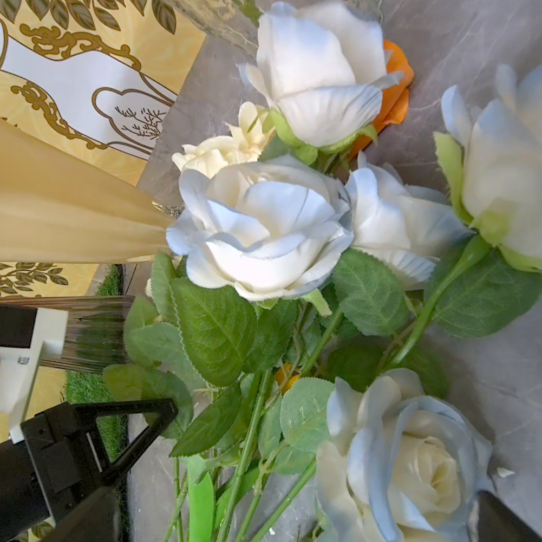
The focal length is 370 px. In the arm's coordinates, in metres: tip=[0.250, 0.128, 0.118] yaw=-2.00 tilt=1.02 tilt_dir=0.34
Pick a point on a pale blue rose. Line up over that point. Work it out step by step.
Pale blue rose: pixel (402, 481)
Spot straight below the gripper: (446, 462)
Error right in the image ~ -0.010 m
Error up in the image ~ -0.005 m
Image right, in the arm's axes = (cos(yaw), sin(yaw)) = (cos(-2.00), sin(-2.00)) = (-0.416, -0.909)
Image up, in the arm's axes = (-sin(yaw), cos(yaw)) = (0.909, -0.416)
Move = error right * image right + error up * image up = -0.010 * (-0.416, -0.909) + (-0.005) * (0.909, -0.416) = (0.000, 0.011) m
Goal = tip + move = (0.250, 0.128) + (0.000, 0.011) = (0.250, 0.139) m
Length of the move = sqrt(0.000**2 + 0.011**2) = 0.011 m
Lined up before moving (within 0.02 m)? 0.011 < 0.02, so yes
